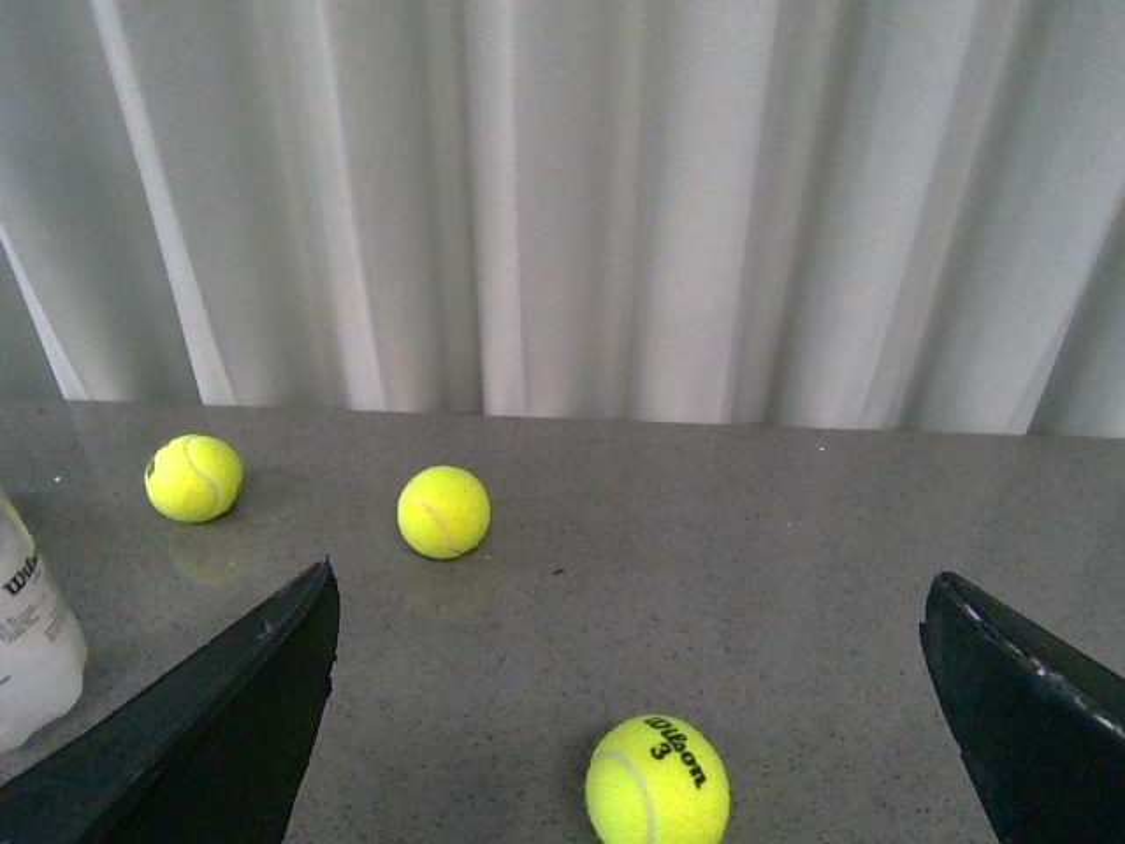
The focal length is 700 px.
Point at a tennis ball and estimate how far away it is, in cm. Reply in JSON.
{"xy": [658, 790], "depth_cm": 30.7}
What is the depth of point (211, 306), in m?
0.652
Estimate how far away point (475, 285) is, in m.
0.658
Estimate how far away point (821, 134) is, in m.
0.593
